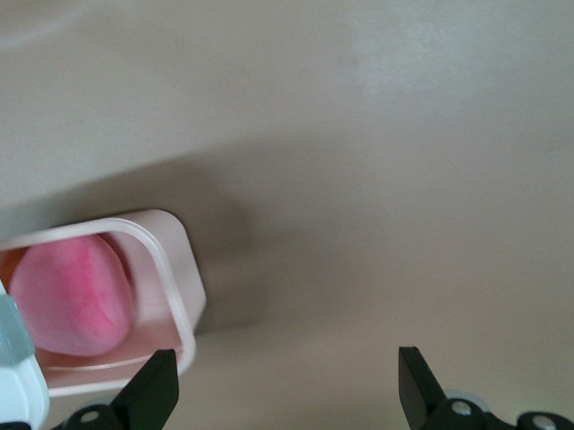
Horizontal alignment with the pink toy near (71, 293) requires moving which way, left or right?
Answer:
left
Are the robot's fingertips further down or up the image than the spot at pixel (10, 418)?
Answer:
Up.
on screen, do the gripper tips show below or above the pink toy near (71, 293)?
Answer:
Below.
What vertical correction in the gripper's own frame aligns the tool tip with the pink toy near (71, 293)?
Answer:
7.7 centimetres down.
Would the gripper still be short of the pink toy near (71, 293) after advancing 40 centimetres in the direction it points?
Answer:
No.
